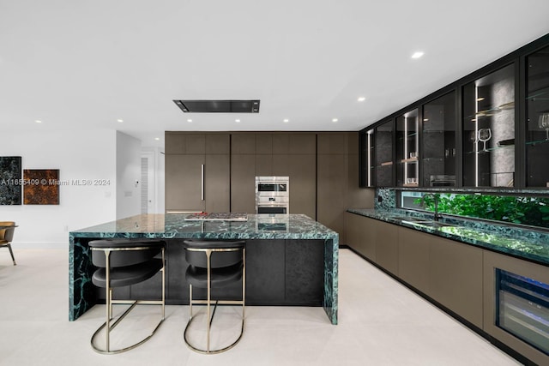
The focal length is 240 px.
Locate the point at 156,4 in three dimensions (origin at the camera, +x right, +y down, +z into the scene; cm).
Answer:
(-78, -118, 160)

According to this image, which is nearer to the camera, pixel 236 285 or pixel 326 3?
pixel 326 3

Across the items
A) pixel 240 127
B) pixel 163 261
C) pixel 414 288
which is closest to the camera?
pixel 163 261

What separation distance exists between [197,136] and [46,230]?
12.5 feet

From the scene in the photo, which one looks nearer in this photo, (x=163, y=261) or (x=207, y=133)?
(x=163, y=261)

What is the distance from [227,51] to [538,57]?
2594 mm

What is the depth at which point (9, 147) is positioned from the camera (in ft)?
16.9

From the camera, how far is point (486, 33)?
1.87 metres

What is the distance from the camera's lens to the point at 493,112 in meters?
2.38

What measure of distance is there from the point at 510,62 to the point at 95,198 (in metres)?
6.88

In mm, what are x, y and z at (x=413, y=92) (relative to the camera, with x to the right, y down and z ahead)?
(1784, -1171, 3098)

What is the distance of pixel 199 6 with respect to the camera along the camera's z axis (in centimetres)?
162

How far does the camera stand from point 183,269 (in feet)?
8.73

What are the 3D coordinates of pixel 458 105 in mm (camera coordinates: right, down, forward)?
(2066, -867, 2701)

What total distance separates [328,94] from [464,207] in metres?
2.33

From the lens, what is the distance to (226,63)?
2352 mm

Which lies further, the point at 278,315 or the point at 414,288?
the point at 414,288

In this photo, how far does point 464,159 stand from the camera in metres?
2.65

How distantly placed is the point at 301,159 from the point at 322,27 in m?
3.47

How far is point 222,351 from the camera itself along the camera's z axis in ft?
6.41

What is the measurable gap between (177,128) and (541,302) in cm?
543

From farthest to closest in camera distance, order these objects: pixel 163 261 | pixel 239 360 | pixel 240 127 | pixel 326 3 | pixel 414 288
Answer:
pixel 240 127 → pixel 414 288 → pixel 163 261 → pixel 239 360 → pixel 326 3

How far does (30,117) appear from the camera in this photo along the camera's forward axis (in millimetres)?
4160
